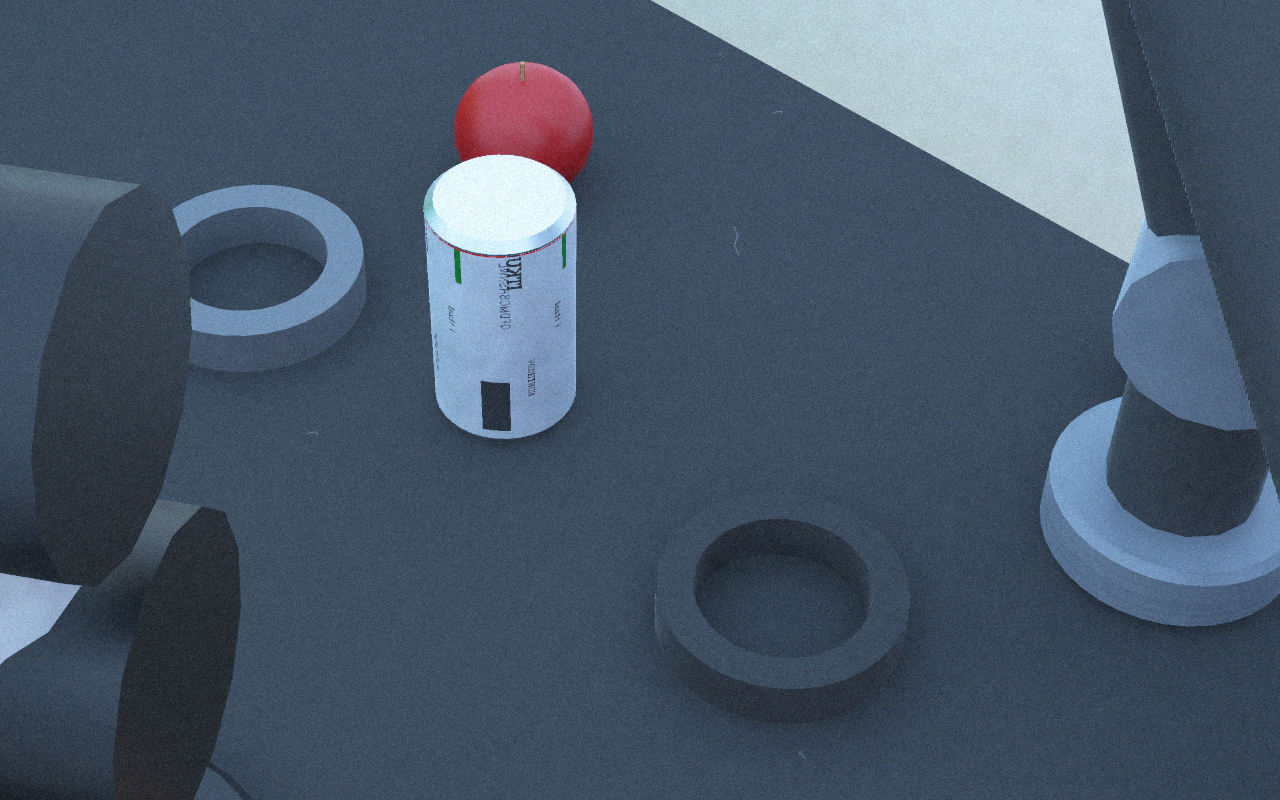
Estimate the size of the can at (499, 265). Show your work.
Physical span ≈ 13.2 cm
Edge pixels: (499, 155), (499, 439)
Span in pixels = 439 - 155 = 284 px
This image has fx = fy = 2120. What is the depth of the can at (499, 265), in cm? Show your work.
Depth = focal length * physical span / span in pixels = 2120 * 13.2 / 284 = 98.5 cm
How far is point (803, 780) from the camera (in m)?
0.853
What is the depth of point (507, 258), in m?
0.896
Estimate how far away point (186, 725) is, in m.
0.672
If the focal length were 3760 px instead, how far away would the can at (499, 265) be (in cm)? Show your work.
Depth = focal length * physical span / span in pixels = 3760 * 13.2 / 284 = 174.8 cm
